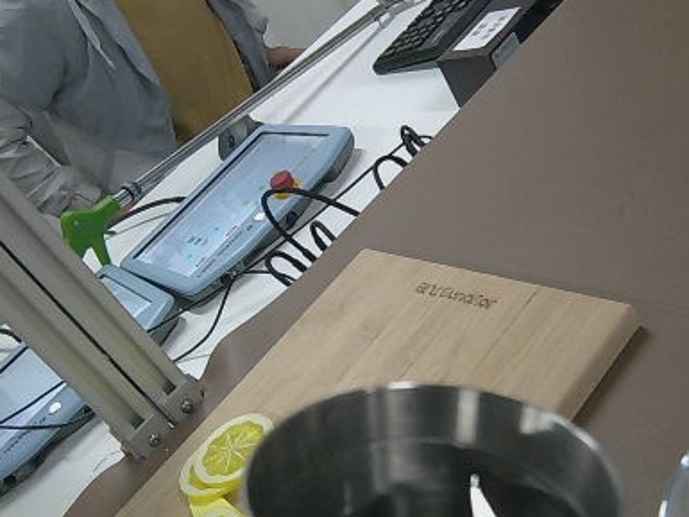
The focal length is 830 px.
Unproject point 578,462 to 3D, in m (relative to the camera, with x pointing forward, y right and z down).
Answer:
(0.199, 0.057, 0.049)

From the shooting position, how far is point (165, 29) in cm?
147.3

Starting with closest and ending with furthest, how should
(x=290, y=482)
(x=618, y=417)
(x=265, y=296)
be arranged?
(x=290, y=482)
(x=618, y=417)
(x=265, y=296)

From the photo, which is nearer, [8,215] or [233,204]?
[8,215]

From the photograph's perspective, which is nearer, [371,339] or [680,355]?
[680,355]

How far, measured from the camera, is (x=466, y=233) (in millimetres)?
618

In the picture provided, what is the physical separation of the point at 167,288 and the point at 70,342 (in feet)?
1.45

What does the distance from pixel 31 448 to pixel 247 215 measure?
0.36 meters

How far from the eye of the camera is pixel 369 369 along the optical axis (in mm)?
528

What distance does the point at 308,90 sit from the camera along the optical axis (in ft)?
4.32

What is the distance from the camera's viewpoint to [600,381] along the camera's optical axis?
44.8cm

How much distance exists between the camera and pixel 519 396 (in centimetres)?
44.6

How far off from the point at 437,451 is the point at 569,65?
584 mm

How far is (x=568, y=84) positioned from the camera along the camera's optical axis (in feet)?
2.33

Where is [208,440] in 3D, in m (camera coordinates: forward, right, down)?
(0.540, -0.089, 0.119)

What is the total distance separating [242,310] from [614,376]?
50.9 centimetres

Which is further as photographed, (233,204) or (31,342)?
(233,204)

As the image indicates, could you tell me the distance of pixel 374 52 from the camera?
1.29m

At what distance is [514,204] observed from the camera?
0.61 metres

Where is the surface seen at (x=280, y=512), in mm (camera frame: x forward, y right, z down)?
(196, -15, 60)

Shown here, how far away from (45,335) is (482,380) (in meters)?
0.28

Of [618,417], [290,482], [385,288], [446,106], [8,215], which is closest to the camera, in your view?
[290,482]

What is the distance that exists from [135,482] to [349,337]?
0.601ft
